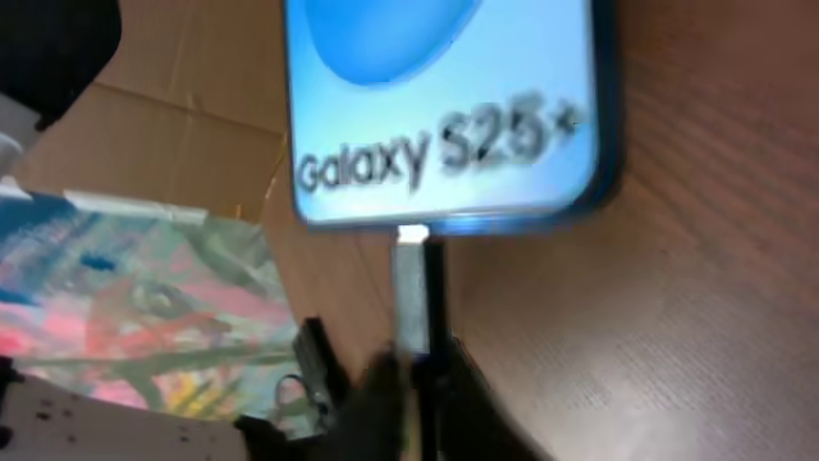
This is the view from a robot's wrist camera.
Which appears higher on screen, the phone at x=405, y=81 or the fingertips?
the phone at x=405, y=81
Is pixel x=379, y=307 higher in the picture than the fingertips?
yes
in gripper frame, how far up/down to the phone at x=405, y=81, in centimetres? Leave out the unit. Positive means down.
-6.4
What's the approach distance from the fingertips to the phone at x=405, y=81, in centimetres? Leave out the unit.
0.8
